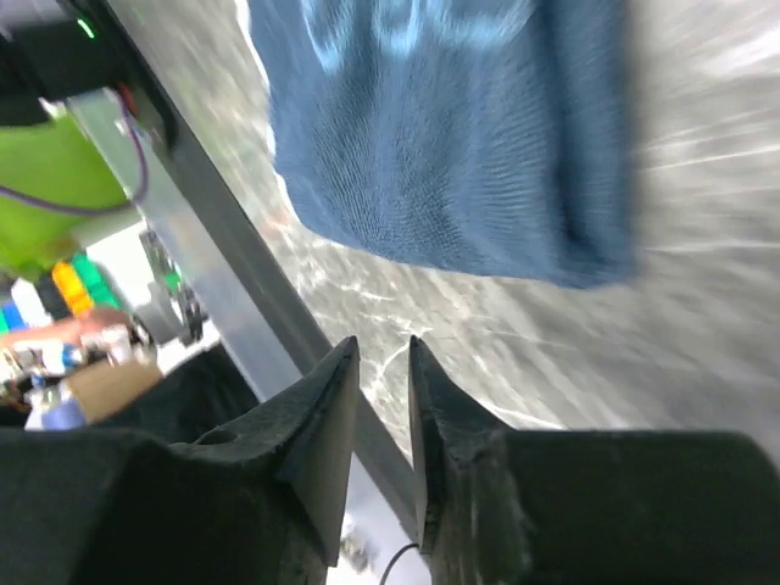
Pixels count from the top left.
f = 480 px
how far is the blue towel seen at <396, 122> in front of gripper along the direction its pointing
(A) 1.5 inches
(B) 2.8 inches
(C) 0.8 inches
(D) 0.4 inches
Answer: (A)
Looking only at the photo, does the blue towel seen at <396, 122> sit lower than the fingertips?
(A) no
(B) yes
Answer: (A)
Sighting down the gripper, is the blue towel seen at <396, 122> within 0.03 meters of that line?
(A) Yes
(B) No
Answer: (B)
